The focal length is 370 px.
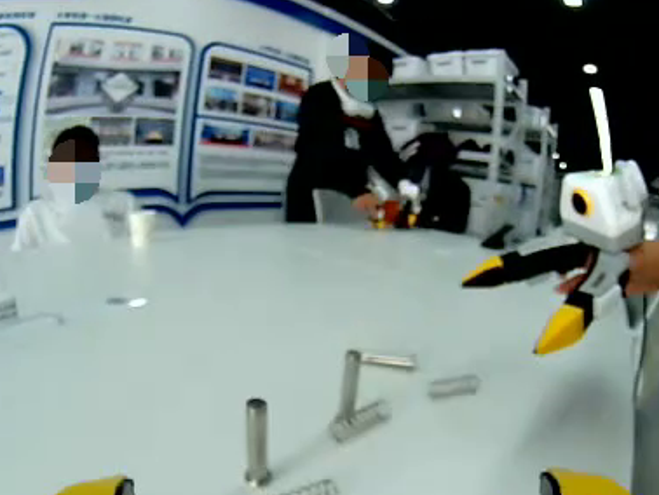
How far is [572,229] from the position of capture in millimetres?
302

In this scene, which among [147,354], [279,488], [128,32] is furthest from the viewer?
[128,32]

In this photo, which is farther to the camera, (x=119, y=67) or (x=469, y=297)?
(x=119, y=67)

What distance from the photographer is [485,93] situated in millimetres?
2384

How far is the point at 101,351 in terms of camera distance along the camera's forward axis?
0.316m

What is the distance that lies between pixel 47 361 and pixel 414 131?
295.9 centimetres

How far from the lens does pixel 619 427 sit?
0.800 feet

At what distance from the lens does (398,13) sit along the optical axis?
333.5 centimetres

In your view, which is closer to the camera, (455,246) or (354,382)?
(354,382)

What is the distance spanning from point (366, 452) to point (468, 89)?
108.08 inches

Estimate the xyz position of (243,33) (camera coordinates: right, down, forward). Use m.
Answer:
(-0.598, -1.545, 2.275)

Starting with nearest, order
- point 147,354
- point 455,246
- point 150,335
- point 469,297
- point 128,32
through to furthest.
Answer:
point 147,354, point 150,335, point 469,297, point 455,246, point 128,32

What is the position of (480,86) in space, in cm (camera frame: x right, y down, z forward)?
(102.3, -115.5, 225.2)

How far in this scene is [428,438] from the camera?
24.2 cm

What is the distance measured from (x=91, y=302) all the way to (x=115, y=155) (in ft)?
5.962

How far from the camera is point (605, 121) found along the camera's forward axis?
3191mm

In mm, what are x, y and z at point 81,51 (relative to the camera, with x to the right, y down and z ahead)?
(-1382, -1191, 1541)

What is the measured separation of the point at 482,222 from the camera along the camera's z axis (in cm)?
234.7

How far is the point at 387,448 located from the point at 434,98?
316.2 cm

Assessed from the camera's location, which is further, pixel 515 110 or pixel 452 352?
pixel 515 110

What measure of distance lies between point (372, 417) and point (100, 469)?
0.666 ft

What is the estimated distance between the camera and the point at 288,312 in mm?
479

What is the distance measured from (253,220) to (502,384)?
8.233 ft
